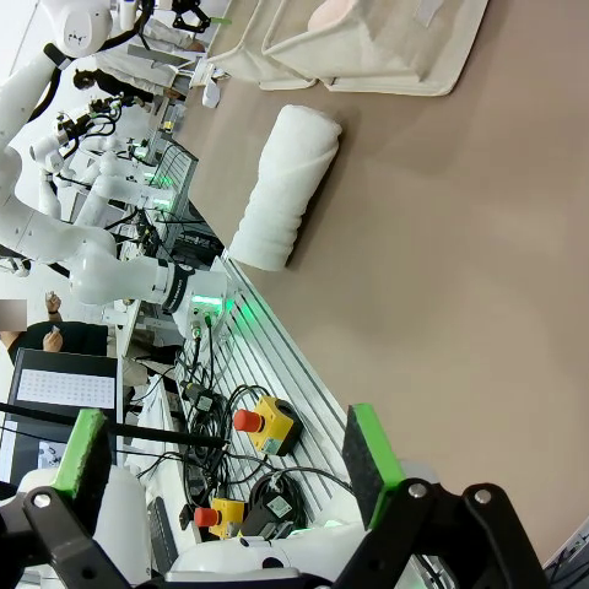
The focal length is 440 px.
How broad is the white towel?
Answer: Roughly 72 millimeters
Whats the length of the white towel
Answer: Roughly 219 millimeters
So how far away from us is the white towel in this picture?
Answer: Roughly 534 millimeters
